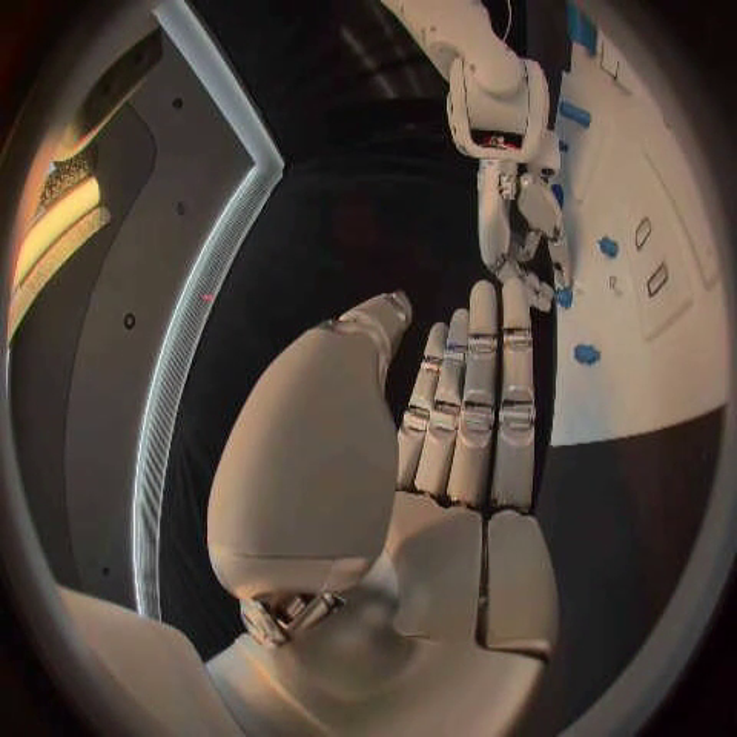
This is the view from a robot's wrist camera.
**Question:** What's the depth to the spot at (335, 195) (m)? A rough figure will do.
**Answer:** I'd say 0.93 m.

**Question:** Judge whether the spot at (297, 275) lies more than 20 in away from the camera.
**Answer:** Yes

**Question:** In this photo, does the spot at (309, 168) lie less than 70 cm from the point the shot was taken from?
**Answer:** No

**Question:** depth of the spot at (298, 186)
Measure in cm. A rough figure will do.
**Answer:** It's about 105 cm away.

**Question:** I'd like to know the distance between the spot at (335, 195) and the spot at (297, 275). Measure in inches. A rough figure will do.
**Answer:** 16 in or so.

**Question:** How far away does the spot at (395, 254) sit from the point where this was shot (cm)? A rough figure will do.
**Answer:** Somewhere near 75 cm.

